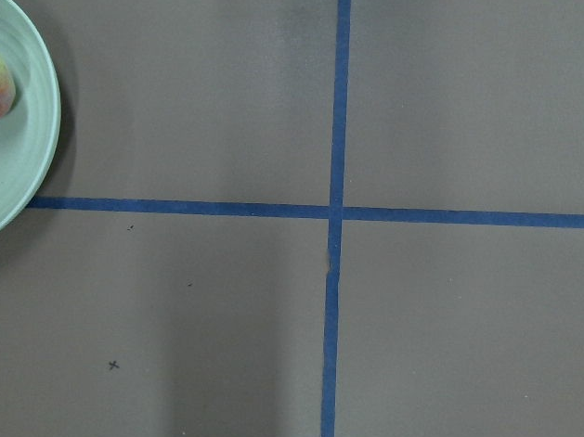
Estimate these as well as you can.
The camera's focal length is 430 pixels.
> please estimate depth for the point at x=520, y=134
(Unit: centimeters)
32.7 centimeters
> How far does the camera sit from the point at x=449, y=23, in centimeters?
33.4 centimeters
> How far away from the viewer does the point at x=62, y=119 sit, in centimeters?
34.7 centimeters
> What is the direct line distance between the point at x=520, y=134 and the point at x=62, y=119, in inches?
14.2 inches
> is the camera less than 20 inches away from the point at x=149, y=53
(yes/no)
yes
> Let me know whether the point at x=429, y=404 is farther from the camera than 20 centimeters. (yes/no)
yes
